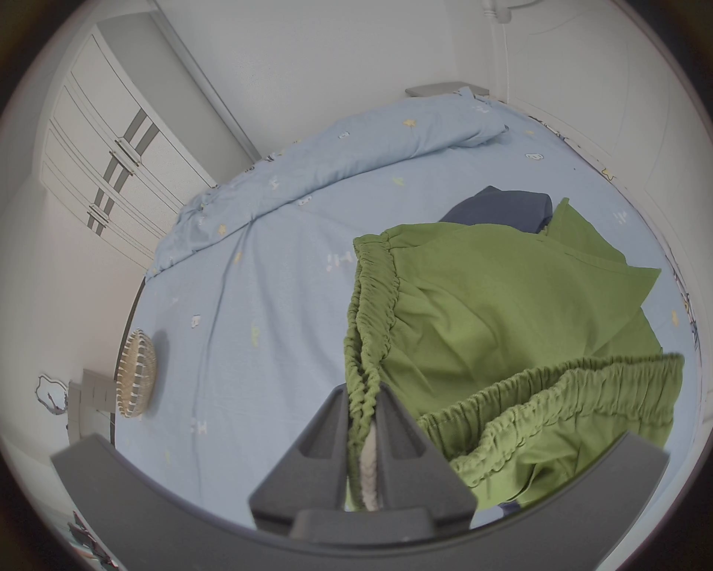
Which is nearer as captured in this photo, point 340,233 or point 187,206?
point 340,233

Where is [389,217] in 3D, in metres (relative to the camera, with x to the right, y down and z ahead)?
(0.062, -0.125, 0.342)

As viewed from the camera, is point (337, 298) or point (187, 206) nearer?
point (337, 298)

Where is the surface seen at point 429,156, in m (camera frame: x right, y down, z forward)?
(0.182, -0.319, 0.404)

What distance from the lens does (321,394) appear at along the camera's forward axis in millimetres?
231

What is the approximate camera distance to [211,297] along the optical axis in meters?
0.412

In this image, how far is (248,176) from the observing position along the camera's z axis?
0.650 meters

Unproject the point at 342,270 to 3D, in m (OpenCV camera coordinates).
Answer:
(-0.021, -0.025, 0.316)

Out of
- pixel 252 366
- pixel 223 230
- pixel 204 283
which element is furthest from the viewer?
pixel 223 230

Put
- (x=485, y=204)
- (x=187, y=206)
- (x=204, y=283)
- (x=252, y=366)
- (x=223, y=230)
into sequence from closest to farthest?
(x=485, y=204), (x=252, y=366), (x=204, y=283), (x=223, y=230), (x=187, y=206)

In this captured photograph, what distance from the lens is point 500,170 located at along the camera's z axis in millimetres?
316

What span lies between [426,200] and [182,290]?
2.425 ft

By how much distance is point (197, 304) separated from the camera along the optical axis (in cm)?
42.4

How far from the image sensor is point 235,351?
30.9 centimetres

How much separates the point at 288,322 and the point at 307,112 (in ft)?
4.689

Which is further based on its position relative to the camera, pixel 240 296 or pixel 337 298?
pixel 240 296

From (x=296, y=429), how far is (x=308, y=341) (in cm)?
12.6

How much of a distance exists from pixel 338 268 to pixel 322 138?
465mm

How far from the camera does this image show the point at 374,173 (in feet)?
1.415

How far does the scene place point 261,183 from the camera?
1.616 feet

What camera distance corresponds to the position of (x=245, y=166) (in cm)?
112.9

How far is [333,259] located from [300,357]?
6.69 inches

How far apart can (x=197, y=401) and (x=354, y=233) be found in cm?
46.3
